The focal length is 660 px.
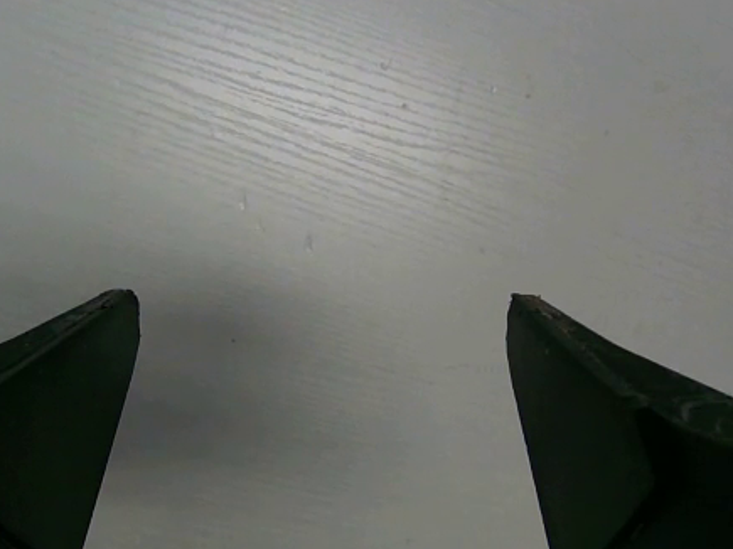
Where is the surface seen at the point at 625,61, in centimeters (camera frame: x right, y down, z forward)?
(12.1, -10.0, 30.7)

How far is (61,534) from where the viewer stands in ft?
0.371

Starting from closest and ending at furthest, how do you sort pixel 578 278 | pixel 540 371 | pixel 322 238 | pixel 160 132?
pixel 540 371 < pixel 160 132 < pixel 322 238 < pixel 578 278

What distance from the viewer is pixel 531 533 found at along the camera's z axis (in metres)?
0.326

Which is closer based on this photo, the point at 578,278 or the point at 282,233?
the point at 282,233

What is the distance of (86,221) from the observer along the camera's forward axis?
260mm

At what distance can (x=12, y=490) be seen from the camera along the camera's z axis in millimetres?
96

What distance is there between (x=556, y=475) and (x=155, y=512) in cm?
21.6

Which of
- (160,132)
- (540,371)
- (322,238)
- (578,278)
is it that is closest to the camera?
(540,371)

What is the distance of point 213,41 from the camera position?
0.861ft

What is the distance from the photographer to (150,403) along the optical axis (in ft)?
0.904

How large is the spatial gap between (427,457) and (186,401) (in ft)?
0.365

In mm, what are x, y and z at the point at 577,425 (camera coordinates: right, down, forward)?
(33, 24, 106)

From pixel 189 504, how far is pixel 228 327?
0.256ft

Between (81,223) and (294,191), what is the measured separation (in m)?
0.087

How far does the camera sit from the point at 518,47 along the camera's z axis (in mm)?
293

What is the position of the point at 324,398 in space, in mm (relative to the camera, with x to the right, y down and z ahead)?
(-19, 54, 293)

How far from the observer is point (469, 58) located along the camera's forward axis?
0.947ft

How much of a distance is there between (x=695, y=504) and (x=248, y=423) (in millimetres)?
234

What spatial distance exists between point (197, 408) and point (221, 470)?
0.030 m

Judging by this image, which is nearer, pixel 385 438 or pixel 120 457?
pixel 120 457

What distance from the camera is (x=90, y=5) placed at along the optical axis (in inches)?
9.84
